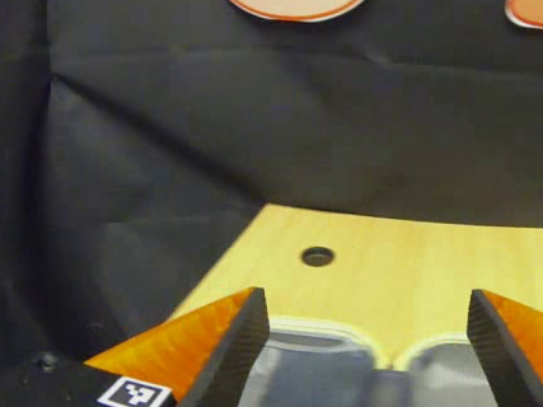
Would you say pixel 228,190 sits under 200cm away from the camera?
Yes
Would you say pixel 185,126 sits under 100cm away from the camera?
Yes
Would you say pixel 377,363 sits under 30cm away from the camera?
No
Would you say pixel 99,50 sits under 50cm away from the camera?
No
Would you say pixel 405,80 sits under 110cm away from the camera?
Yes
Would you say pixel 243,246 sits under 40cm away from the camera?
No
